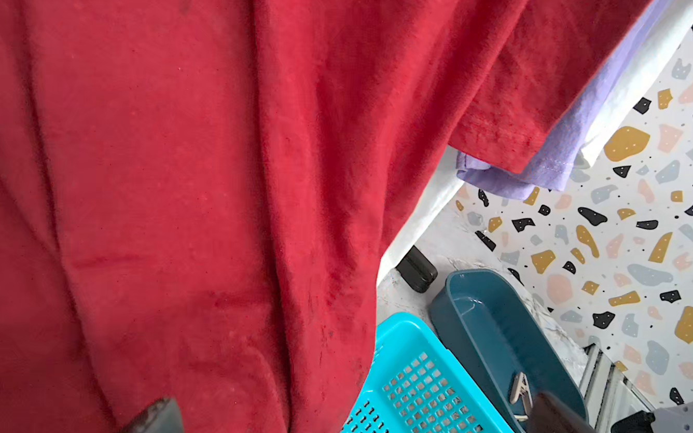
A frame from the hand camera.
- When you look at this picture and think about how far things are from the camera, which would you say is nearer, pixel (414, 288) or pixel (537, 167)?
[a] pixel (537, 167) [b] pixel (414, 288)
- [a] pixel (537, 167)
- Along the viewing direction, how far away is pixel (452, 387)?
[a] 36.9 cm [b] 75.5 cm [c] 154.8 cm [d] 18.0 cm
- [a] 36.9 cm
- Report the point-to-point distance between pixel (414, 424) and pixel (657, 144).
[a] 60.1 cm [b] 36.3 cm
- [a] 60.1 cm
- Work out how far pixel (673, 387) is from the camera's viewpoint.
[a] 33.1 cm [b] 122.9 cm [c] 236.7 cm [d] 63.8 cm
- [d] 63.8 cm
- Give the depth of pixel (657, 144) relative to the camera.
[a] 58.6 cm [b] 15.9 cm [c] 30.6 cm
- [a] 58.6 cm
- Does the gap between the lens and pixel (414, 424) exceed 30 cm?
[a] No [b] Yes
- [b] Yes
- How far is pixel (414, 288) from pixel (452, 387)?
[a] 42.9 cm [b] 20.8 cm [c] 29.9 cm [d] 61.5 cm
- [b] 20.8 cm
